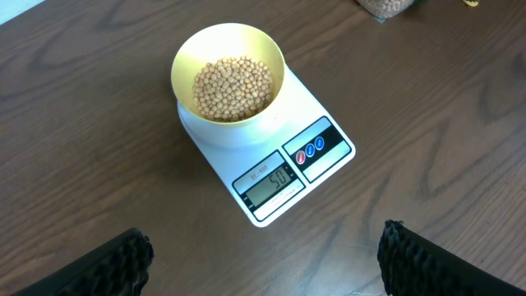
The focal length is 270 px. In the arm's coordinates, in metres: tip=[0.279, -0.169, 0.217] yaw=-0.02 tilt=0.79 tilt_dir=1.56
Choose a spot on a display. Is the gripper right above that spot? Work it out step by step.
Display: pixel (276, 180)
Where the gripper would land: (263, 241)
Error right in the picture: about 0.014 m
Error up in the picture: about 0.067 m
Picture right, in the arm's axes = (cos(yaw), sin(yaw)) = (cos(-0.02), sin(-0.02)) = (1.000, -0.020)
Picture up, in the arm's axes = (-sin(yaw), cos(yaw)) = (0.020, 1.000)
Move = error right * picture right + error up * picture up = 0.014 * (1.000, -0.020) + 0.067 * (0.020, 1.000) = (0.015, 0.067) m
Target = tip + move = (0.279, -0.169) + (0.015, 0.067) = (0.294, -0.102) m
Length of the move = sqrt(0.015^2 + 0.067^2) = 0.069 m
Lined up (within 0.02 m)? 0.069 >= 0.02, so no
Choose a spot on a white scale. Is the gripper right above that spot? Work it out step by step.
White scale: pixel (273, 157)
Where the gripper would land: (263, 241)
Error right in the picture: about 0.010 m
Error up in the picture: about 0.093 m
Picture right, in the arm's axes = (cos(yaw), sin(yaw)) = (cos(-0.02), sin(-0.02)) = (1.000, -0.020)
Picture up, in the arm's axes = (-sin(yaw), cos(yaw)) = (0.020, 1.000)
Move = error right * picture right + error up * picture up = 0.010 * (1.000, -0.020) + 0.093 * (0.020, 1.000) = (0.012, 0.093) m
Target = tip + move = (0.279, -0.169) + (0.012, 0.093) = (0.291, -0.076) m
Length of the move = sqrt(0.012^2 + 0.093^2) = 0.094 m
Lined up (within 0.02 m)? 0.094 >= 0.02, so no
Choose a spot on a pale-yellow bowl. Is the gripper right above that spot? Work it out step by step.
Pale-yellow bowl: pixel (227, 40)
Where the gripper would land: (263, 241)
Error right in the picture: about -0.044 m
Error up in the picture: about 0.218 m
Picture right, in the arm's axes = (cos(yaw), sin(yaw)) = (cos(-0.02), sin(-0.02)) = (1.000, -0.020)
Picture up, in the arm's axes = (-sin(yaw), cos(yaw)) = (0.020, 1.000)
Move = error right * picture right + error up * picture up = -0.044 * (1.000, -0.020) + 0.218 * (0.020, 1.000) = (-0.040, 0.219) m
Target = tip + move = (0.279, -0.169) + (-0.040, 0.219) = (0.239, 0.050) m
Length of the move = sqrt((-0.040)^2 + 0.219^2) = 0.223 m
Lined up (within 0.02 m)? 0.223 >= 0.02, so no
